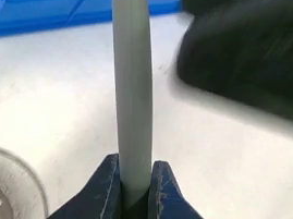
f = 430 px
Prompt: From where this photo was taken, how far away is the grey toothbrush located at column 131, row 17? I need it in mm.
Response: 101

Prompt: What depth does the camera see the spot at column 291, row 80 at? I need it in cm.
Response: 8.0

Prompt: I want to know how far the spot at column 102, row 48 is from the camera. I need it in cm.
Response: 49.3

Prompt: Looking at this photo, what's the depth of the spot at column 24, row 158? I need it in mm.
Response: 406

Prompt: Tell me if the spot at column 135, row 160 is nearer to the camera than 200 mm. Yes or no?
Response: Yes.

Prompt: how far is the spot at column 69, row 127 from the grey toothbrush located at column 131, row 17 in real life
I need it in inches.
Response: 13.8

